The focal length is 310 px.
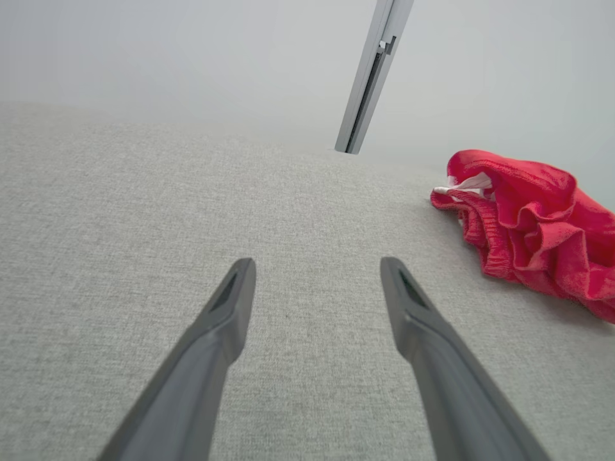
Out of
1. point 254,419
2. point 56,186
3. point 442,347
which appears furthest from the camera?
point 56,186

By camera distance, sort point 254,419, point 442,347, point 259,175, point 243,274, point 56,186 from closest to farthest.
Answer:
1. point 442,347
2. point 243,274
3. point 254,419
4. point 56,186
5. point 259,175

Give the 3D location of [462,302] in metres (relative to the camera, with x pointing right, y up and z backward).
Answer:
(0.117, -0.054, -0.227)

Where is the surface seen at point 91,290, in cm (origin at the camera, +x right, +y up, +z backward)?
(-11.9, -3.3, -17.5)

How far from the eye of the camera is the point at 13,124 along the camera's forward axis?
0.32 m

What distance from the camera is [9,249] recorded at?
186mm

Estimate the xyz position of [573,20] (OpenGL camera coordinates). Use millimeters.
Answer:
(592, 472, -656)

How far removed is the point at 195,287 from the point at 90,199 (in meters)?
0.12

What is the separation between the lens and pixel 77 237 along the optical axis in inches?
7.98

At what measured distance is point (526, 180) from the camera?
0.23m

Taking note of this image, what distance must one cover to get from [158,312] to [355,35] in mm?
682

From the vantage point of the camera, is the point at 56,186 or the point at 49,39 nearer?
the point at 56,186

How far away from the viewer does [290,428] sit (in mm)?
142

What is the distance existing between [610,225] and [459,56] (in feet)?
2.03

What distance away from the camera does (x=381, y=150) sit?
32.11 inches

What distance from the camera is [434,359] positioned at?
0.07 metres

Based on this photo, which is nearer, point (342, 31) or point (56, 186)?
point (56, 186)

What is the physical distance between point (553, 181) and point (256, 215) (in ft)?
0.76

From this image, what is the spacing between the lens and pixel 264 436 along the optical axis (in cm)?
13.7

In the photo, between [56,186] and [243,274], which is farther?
[56,186]

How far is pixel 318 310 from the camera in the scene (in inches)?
7.63

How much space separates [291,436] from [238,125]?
2.303ft

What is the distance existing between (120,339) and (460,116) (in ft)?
2.79
